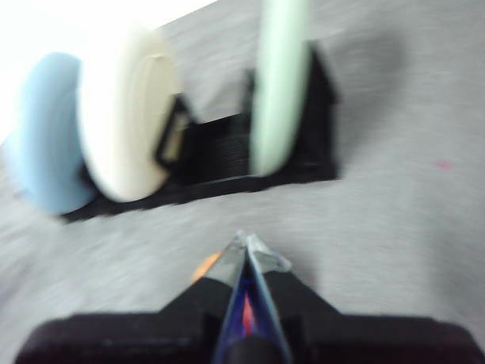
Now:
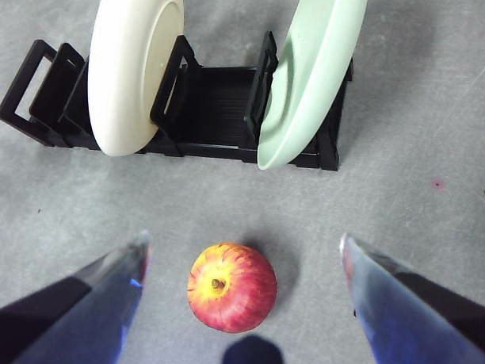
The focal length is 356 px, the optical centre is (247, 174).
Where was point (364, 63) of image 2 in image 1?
[347, 88]
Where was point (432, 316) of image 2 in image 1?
on the gripper
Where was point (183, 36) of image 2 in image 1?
[177, 95]
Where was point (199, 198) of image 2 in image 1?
[208, 235]
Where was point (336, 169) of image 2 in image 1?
[336, 176]
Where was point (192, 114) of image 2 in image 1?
[197, 164]
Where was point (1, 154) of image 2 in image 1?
[24, 241]
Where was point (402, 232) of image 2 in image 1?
[417, 218]
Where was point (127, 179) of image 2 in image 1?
[139, 234]
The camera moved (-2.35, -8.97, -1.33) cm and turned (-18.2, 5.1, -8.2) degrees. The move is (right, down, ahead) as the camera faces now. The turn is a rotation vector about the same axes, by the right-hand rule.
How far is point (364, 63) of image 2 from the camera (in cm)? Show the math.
Match in image 1: (347, 88)
Lens distortion: small
With the camera's turn undone = (347, 88) rotated by (18.2, -5.1, 8.2) degrees = (345, -27)
Disparity in y = -27 - 63 = -90 px
Pixels from centre = -27 - 174 = -201 px
Depth = (focal length * move down - pixels from centre * move ahead) / disparity = (356 * (-8.97) - (-201) * (-1.33)) / (-90) = (-3193.32 - 267.33) / (-90) = -3460.65 / (-90) = 38.5 cm
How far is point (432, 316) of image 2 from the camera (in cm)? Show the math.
Match in image 1: it moves with the camera, so can't triangulate
Estimated depth ~ 8.1 cm
